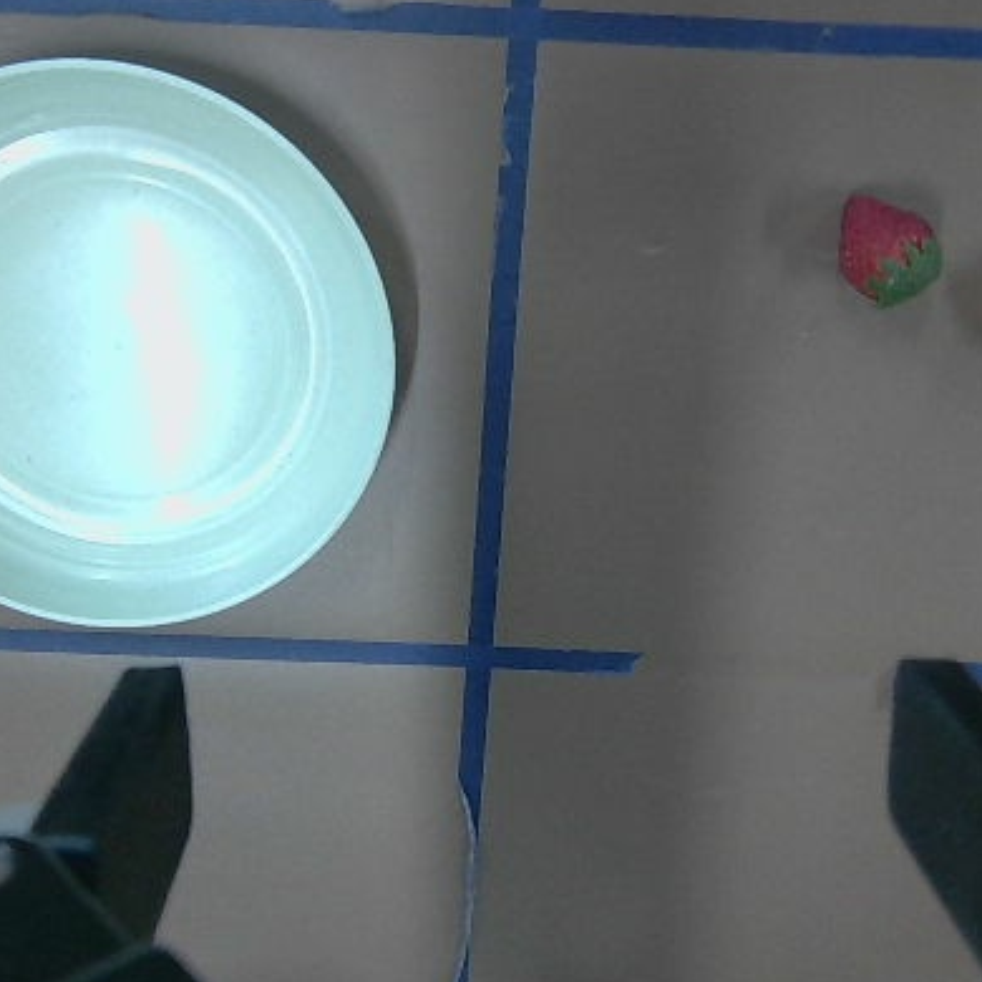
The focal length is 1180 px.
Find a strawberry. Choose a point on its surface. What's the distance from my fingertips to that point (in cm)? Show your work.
Where the fingertips would meet: at (537, 692), depth ≈ 15.9 cm
Strawberry: at (890, 245), depth ≈ 38.4 cm
Forward = object depth - fingertip depth = 38.4 - 15.9 = 22.5 cm
Right of the fingertips ≈ 13.1 cm
Down from the fingertips ≈ -9.1 cm
Straight-line distance = √(forward² + right² + down²) = √(22.5² + 13.1² + (-9.1)²) = 27.6 cm
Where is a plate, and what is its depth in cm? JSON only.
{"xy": [99, 333], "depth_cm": 41.3}
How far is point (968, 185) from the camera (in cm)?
40.5
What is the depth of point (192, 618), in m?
0.46
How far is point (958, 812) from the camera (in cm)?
12.5
